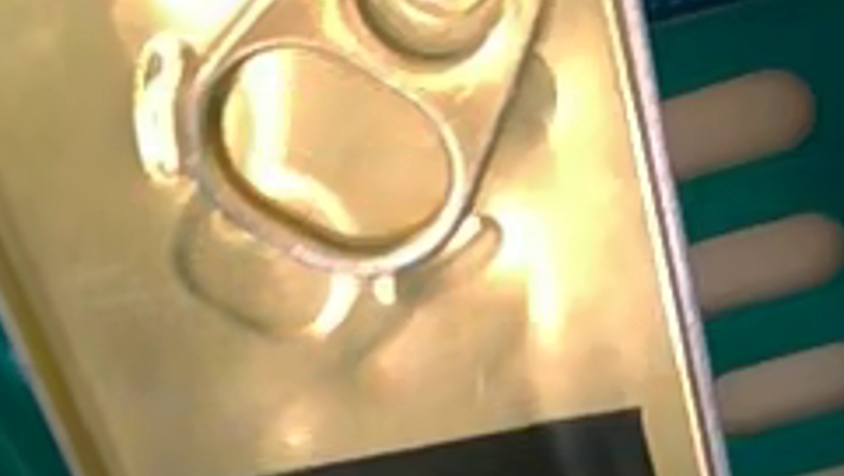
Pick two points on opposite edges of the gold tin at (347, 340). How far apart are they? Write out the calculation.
Physical span ≈ 5.6 cm
Edge pixels: (42, 402), (684, 273)
Span in the image = sqrt((684 - 42)^2 + (402 - 273)^2) = 655 px
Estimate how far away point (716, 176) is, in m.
0.158
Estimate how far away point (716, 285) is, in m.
0.165
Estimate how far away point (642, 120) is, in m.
0.105
